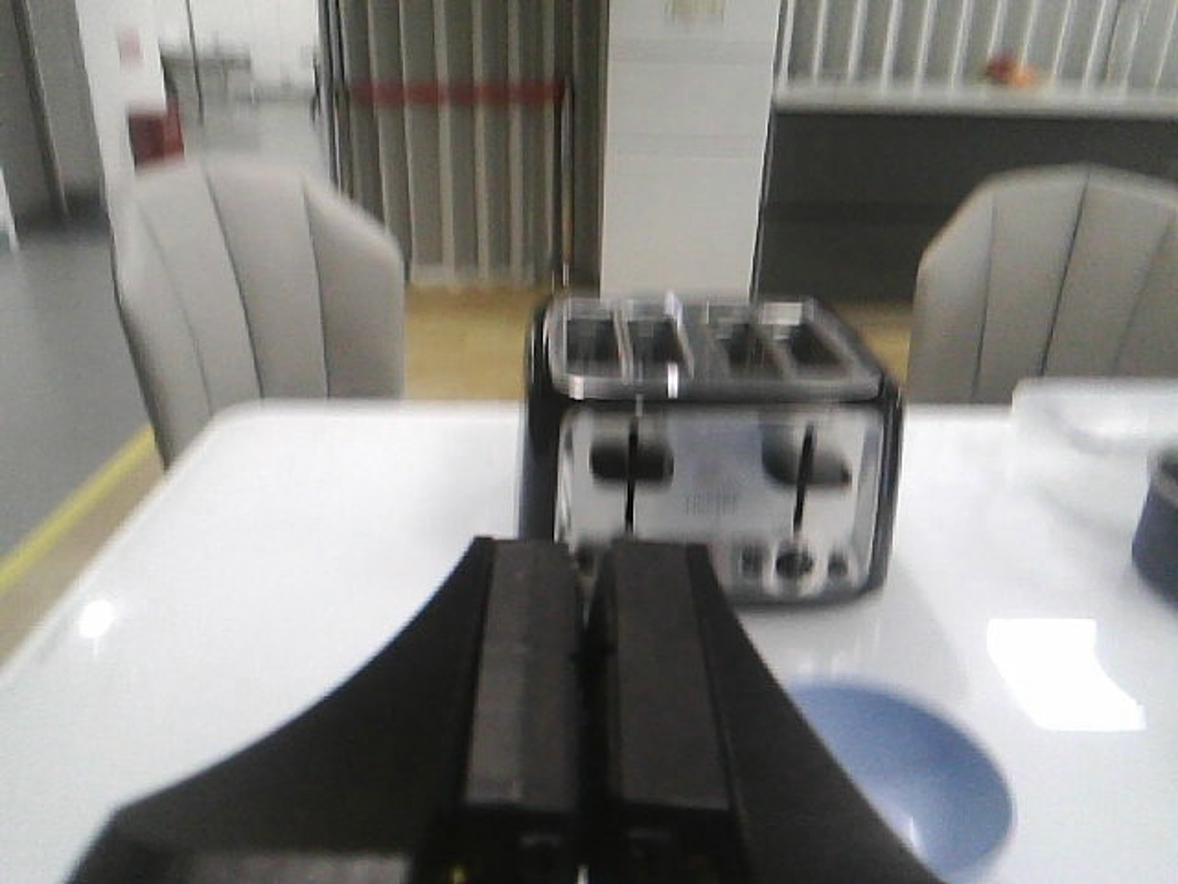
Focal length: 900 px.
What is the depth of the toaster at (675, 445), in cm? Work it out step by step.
True size ~ 24.8 cm
Edge pixels: (522, 438), (898, 457)
Apparent size = sqrt((898 - 522)**2 + (457 - 438)**2) = 376 px
Distance = focal length * true size / apparent size = 900 * 24.8 / 376 = 59.4 cm
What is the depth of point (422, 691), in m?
0.081
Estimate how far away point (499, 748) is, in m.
0.076
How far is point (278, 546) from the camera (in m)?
0.715
